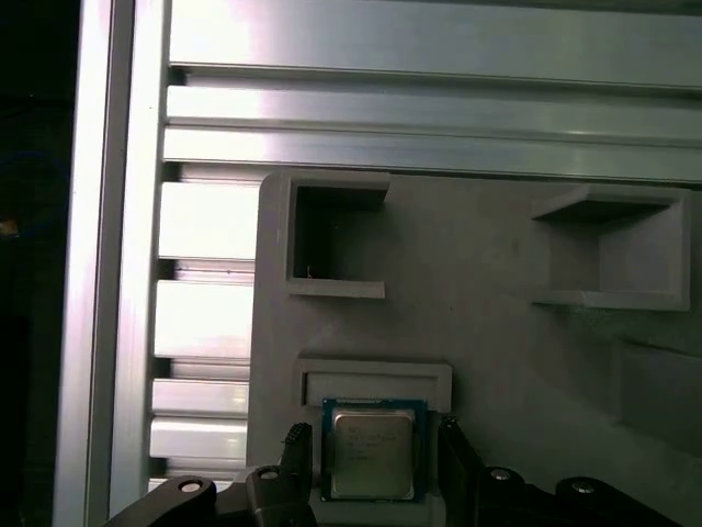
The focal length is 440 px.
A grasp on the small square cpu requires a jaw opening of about thirty-seven millimetres.
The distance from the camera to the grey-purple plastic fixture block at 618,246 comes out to one hundred fifty-seven millimetres.
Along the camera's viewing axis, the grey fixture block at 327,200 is one hundred fifty-four millimetres out.
